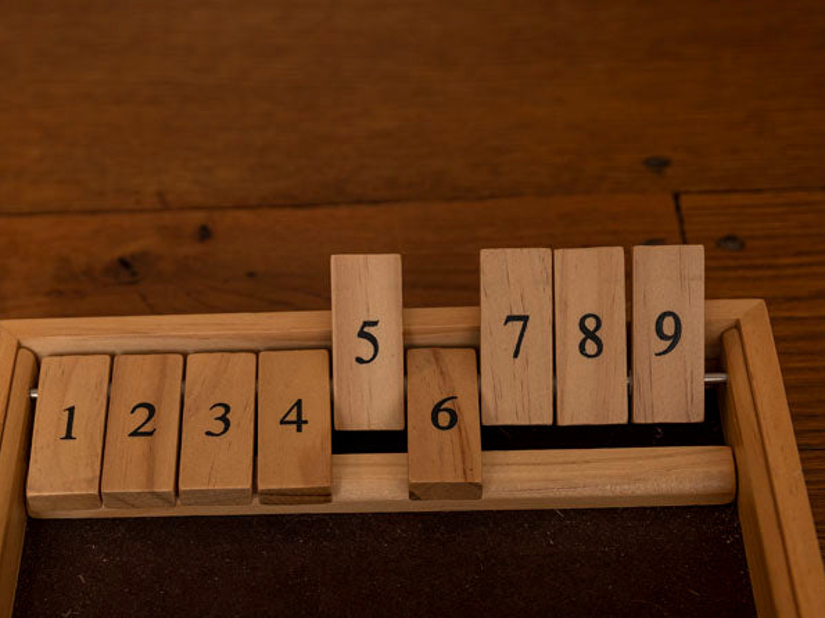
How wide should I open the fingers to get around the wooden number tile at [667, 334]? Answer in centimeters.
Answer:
roughly 1.9 cm
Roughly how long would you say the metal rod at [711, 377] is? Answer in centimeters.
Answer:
Estimated 19.1 cm.
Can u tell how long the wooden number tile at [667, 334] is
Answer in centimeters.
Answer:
Approximately 4.6 cm.
